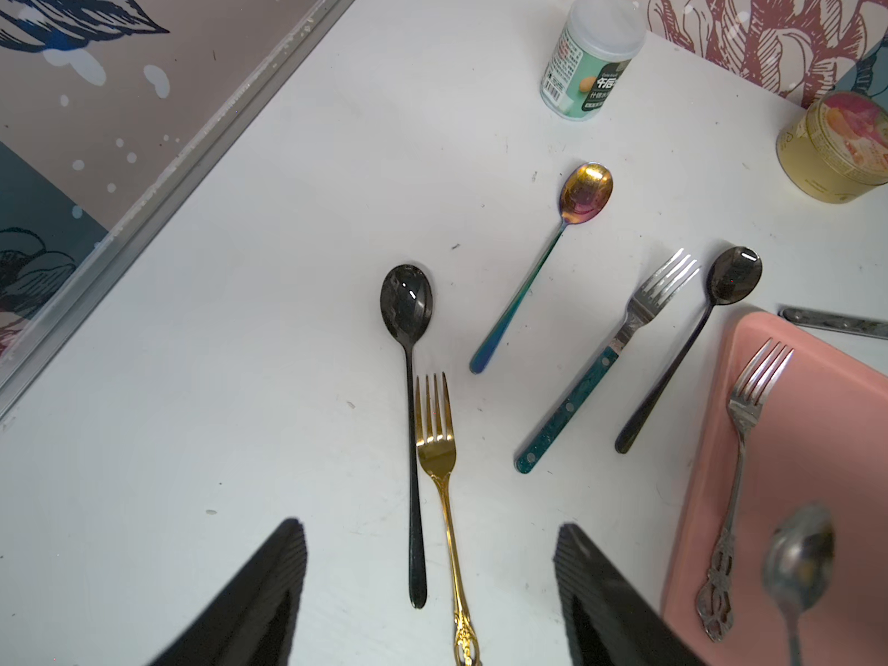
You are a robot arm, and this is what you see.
(1) Looking through the camera, which side of the black spoon located at (x=407, y=300) does the teal-handled fork located at (x=580, y=395) sit on, right or left?
(a) right (b) left
Solution: (a)
(2) If some code reports x(the rainbow spoon located at (x=588, y=187)) > x(the black spoon located at (x=407, y=300)) for this photo, which way across the image, left or right, does its x-axis run?
(a) left (b) right
Solution: (b)
(3) Counting the gold fork located at (x=434, y=450) and the held spoon located at (x=797, y=553), how many lie further right in the image than the held spoon located at (x=797, y=553): one or none?
(a) none (b) one
Solution: (a)
(4) If the held spoon located at (x=797, y=553) slid straight toward the gripper, which way would it move across this image, right or left?
(a) left (b) right
Solution: (a)
(5) If a wiper moved leftward across the whole photo, which would it pass later, the rainbow spoon located at (x=588, y=187) or the gold fork located at (x=434, y=450)?
(a) the gold fork (b) the rainbow spoon
Solution: (a)
